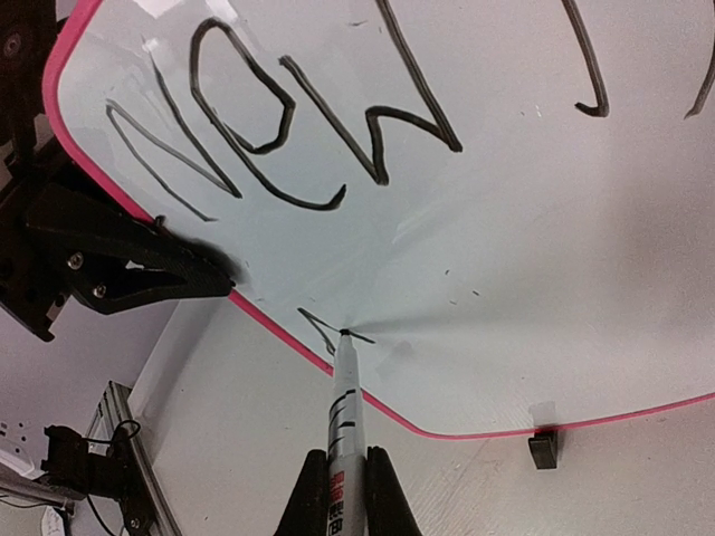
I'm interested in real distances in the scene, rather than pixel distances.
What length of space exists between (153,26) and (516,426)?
24.6cm

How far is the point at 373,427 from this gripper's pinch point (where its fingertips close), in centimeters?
21.6

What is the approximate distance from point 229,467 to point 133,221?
343mm

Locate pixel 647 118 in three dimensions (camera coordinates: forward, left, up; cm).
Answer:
(6.0, -6.3, 3.2)

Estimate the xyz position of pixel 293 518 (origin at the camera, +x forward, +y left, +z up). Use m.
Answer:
(0.065, 0.011, -0.050)

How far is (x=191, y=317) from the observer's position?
555 mm

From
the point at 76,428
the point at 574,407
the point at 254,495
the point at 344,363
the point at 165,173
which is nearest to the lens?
the point at 165,173

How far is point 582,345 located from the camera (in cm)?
12.7

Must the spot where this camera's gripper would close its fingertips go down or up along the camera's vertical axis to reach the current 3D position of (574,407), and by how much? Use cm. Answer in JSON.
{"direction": "down", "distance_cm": 2.2}

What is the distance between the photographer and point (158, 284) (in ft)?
0.445

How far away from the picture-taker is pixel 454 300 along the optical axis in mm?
121

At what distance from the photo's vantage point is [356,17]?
0.198ft

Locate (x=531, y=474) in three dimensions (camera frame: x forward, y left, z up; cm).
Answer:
(20.7, -11.8, -13.3)

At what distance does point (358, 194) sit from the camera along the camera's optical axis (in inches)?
3.72

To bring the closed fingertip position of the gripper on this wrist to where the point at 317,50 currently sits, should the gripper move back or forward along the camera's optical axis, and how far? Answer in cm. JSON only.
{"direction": "back", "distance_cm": 2.7}

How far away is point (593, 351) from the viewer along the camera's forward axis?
12.9 centimetres

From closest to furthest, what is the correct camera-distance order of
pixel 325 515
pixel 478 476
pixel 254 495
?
pixel 325 515, pixel 478 476, pixel 254 495

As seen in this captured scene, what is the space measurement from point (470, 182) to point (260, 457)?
355 millimetres

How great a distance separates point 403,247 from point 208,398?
41.9cm

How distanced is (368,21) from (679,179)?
0.080 meters

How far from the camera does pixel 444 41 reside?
61 millimetres

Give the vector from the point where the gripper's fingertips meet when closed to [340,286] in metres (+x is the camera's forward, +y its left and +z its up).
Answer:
(0.032, 0.005, 0.046)

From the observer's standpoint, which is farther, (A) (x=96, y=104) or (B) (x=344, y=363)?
(B) (x=344, y=363)

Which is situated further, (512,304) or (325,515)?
(512,304)

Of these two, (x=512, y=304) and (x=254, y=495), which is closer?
(x=512, y=304)

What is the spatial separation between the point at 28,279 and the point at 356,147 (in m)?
0.135

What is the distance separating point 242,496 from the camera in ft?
1.102
